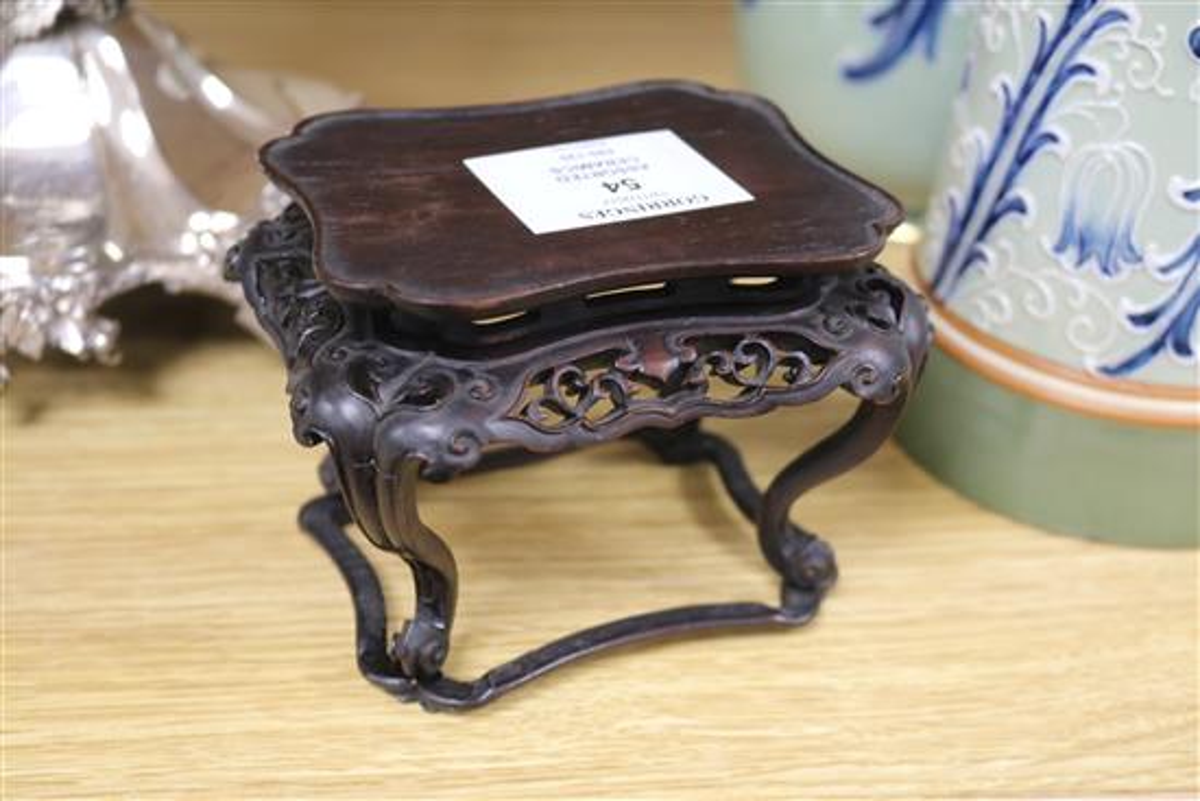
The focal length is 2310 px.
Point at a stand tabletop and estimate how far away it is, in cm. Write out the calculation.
Position in the image: (498, 258)
Edge pixels: (289, 193), (895, 201)
Size in the image = √((895 - 289)² + (201 - 193)²) = 606 px
True size ≈ 15.4 cm
Depth = focal length × true size / size in the image = 2310 × 15.4 / 606 = 58.7 cm
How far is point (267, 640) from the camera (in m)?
0.638
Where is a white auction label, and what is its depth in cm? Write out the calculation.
Position in the image: (605, 182)
Edge pixels: (468, 169), (749, 193)
Size in the image = √((749 - 468)² + (193 - 169)²) = 282 px
True size ≈ 7.4 cm
Depth = focal length × true size / size in the image = 2310 × 7.4 / 282 = 60.6 cm
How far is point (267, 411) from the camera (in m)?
0.737
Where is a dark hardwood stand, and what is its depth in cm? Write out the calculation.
Position in the image: (564, 339)
Edge pixels: (289, 365), (924, 313)
Size in the image = √((924 - 289)² + (365 - 313)²) = 637 px
True size ≈ 15.9 cm
Depth = focal length × true size / size in the image = 2310 × 15.9 / 637 = 57.7 cm
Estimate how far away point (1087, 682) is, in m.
0.638
